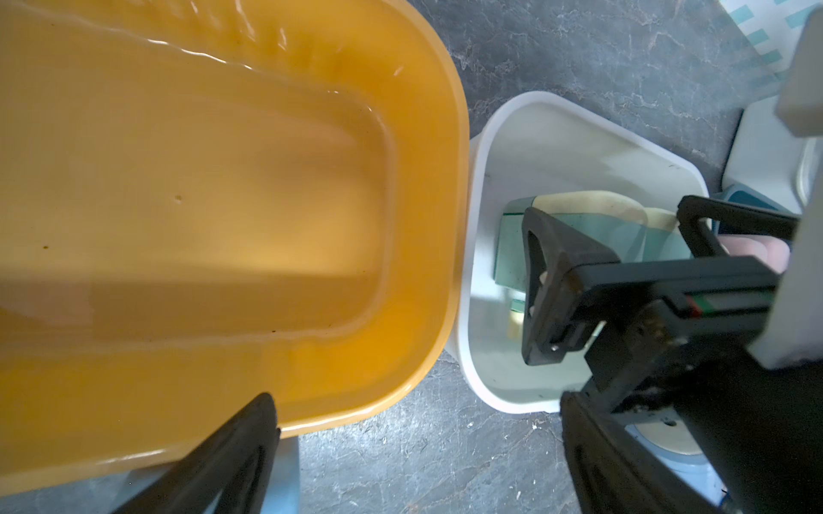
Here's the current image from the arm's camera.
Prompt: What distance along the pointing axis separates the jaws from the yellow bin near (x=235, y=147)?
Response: 90 mm

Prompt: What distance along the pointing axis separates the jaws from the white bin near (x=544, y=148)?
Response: 149 mm

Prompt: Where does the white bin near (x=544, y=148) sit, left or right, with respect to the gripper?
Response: right

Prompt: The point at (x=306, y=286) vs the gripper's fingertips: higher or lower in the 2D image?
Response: higher

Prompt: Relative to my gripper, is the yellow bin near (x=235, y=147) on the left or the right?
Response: left

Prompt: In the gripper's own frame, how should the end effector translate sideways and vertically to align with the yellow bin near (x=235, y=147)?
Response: left by 91 mm / up by 66 mm

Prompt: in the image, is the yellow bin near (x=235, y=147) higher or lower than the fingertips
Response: higher

